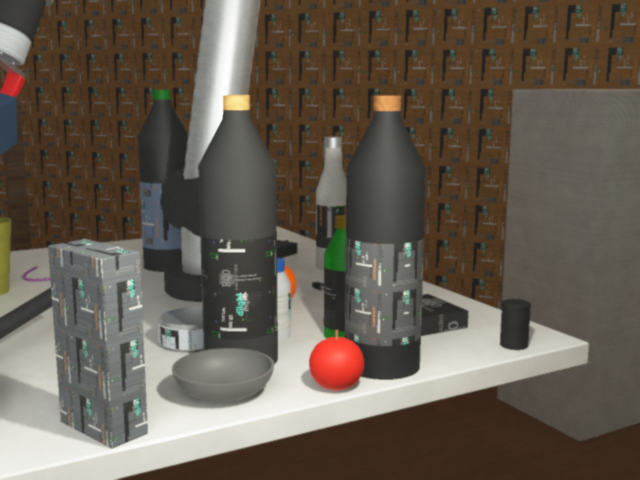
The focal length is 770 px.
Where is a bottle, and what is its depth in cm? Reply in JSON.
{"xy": [154, 171], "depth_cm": 129.9}
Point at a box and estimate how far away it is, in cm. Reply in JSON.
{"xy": [99, 340], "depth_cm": 67.7}
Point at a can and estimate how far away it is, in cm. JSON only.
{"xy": [181, 330], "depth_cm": 93.0}
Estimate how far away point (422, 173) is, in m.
0.828
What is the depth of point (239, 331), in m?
0.863
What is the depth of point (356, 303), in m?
0.850
